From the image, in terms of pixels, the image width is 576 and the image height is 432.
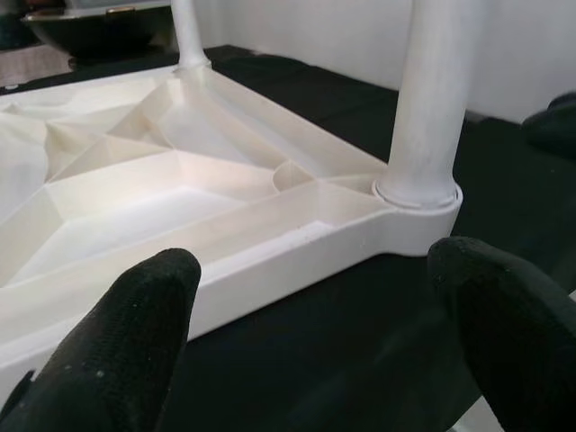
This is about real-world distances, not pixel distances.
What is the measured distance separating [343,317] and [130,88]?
0.42 metres

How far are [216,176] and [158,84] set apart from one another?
0.27 m

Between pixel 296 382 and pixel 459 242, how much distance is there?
119 mm

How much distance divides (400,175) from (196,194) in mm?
155

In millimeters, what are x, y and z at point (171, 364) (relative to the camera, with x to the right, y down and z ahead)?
(-25, 31, 75)

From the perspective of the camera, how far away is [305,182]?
0.28m

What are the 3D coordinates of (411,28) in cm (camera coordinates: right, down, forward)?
(6.7, -10.4, 20.2)

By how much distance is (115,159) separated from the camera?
321mm

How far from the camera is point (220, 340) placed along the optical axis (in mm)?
193

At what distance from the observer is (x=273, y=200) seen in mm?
240

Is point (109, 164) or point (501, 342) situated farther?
point (109, 164)

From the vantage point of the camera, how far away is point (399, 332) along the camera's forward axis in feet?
0.67

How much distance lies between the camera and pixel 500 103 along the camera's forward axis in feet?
1.48

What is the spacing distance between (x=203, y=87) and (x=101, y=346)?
0.49 m

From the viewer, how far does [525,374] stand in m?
0.07

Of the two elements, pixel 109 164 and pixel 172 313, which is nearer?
pixel 172 313

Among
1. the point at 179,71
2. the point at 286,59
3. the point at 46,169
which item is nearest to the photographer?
the point at 46,169

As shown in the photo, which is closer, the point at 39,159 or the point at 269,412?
the point at 269,412

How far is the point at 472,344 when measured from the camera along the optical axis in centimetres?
8.0

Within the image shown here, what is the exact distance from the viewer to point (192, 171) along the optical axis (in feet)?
0.96

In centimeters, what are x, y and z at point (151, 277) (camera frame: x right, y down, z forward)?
(-2.9, 1.3, 7.7)

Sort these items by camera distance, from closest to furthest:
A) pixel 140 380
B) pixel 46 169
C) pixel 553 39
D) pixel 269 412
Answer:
pixel 140 380, pixel 269 412, pixel 46 169, pixel 553 39

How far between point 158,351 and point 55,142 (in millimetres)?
352
